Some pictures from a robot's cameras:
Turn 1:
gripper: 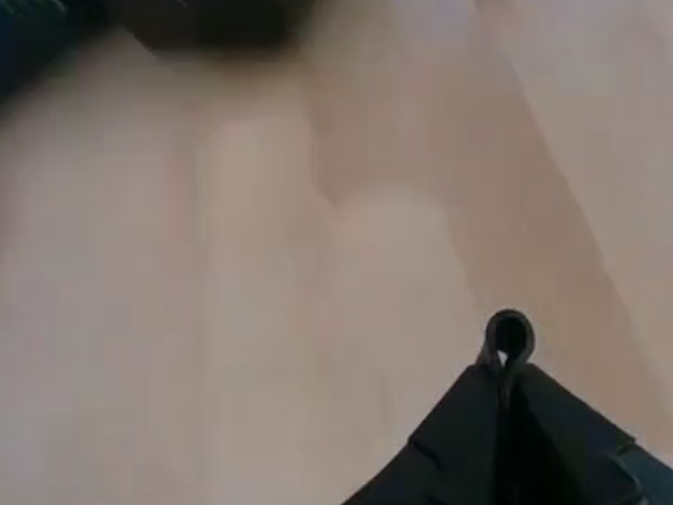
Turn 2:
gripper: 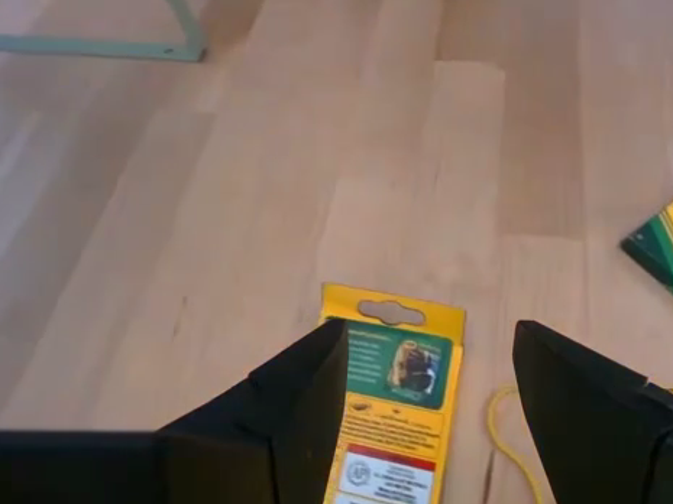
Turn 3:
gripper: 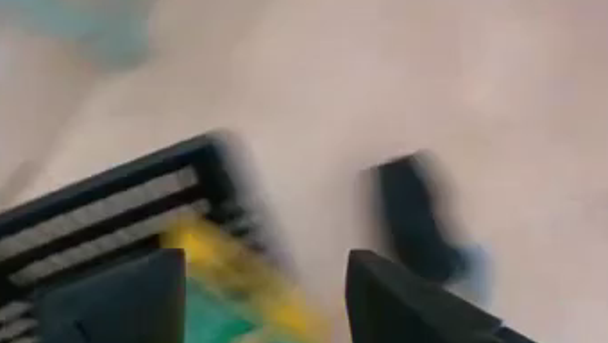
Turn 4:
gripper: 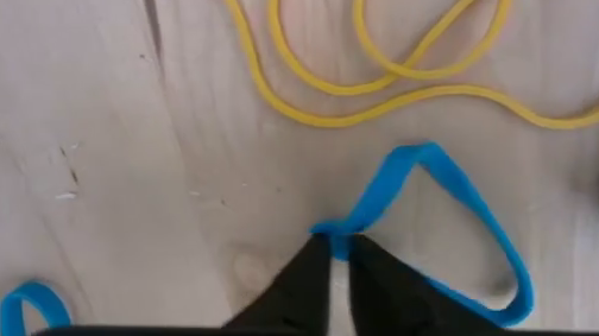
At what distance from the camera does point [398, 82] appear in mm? 92 millimeters
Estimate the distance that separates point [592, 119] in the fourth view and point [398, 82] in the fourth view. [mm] 45 millimeters
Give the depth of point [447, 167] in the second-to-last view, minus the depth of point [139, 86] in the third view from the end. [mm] -102 millimeters
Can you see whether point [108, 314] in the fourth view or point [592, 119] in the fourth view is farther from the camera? point [108, 314] in the fourth view
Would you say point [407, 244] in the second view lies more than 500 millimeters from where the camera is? no
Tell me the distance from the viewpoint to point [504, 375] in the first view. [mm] 95 millimeters
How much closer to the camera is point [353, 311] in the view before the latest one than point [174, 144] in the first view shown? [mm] 206 millimeters
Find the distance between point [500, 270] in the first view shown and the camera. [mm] 212 millimeters
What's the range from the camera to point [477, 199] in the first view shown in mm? 236 millimeters
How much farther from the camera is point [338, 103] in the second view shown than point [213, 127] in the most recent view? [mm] 211 millimeters
